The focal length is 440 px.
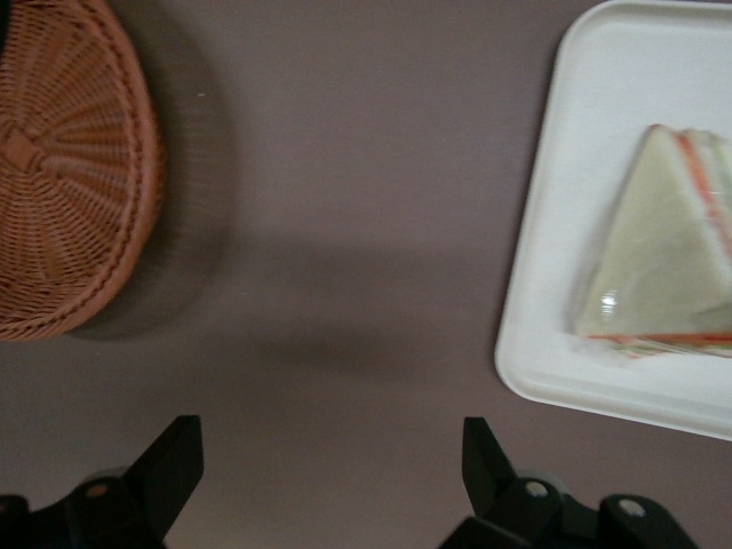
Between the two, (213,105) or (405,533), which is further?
(405,533)

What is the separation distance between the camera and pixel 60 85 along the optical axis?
0.337 m

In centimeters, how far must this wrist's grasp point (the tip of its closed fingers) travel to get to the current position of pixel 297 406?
21.8

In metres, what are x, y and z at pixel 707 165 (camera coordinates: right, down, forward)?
(0.213, -0.073, 0.278)

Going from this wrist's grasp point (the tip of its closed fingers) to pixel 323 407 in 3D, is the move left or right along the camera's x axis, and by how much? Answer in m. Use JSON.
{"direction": "left", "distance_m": 0.026}

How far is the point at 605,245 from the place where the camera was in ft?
0.982

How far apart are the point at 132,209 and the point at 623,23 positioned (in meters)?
0.339

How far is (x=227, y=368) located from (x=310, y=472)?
115mm

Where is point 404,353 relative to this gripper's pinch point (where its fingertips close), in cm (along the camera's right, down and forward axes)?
(3.9, 0.4, 18.0)

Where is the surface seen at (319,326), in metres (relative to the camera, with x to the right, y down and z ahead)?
(-0.039, 0.037, 0.353)

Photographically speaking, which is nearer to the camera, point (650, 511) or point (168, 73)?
point (650, 511)

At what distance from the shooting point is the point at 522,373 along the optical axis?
32.6cm

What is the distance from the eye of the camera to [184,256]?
0.362 m

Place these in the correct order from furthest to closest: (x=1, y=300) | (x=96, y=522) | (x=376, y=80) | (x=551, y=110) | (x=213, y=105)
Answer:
(x=1, y=300)
(x=213, y=105)
(x=376, y=80)
(x=551, y=110)
(x=96, y=522)

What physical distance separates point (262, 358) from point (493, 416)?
19.0 cm

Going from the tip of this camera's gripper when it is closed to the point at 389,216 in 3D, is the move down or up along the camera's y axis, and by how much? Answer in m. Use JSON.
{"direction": "up", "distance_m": 0.099}

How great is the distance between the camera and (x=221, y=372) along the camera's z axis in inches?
14.85

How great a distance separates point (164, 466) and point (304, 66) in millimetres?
284

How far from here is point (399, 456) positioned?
0.361 meters

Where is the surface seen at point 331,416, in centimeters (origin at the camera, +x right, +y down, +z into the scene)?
(-3.1, 11.3, 36.6)

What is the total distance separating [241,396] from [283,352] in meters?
0.057

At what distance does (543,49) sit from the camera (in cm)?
28.7

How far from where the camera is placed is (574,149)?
29.3 centimetres

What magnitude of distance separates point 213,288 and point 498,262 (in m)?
0.226

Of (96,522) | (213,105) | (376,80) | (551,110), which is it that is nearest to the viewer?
(96,522)

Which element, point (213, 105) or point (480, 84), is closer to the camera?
point (480, 84)

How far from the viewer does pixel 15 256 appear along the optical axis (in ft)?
1.247
